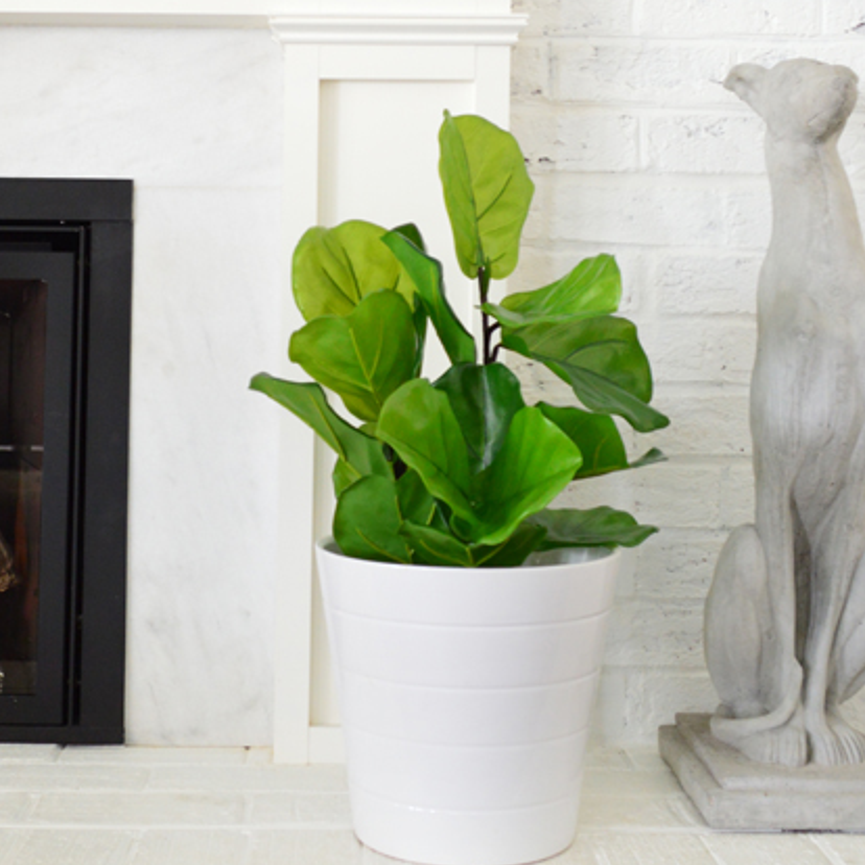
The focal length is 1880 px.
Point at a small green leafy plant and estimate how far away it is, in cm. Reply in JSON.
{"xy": [477, 408], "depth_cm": 145.8}
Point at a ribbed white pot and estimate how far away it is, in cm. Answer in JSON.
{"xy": [469, 703], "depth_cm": 143.4}
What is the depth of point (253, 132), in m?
1.75
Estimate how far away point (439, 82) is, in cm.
170.7
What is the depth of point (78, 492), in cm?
174.4
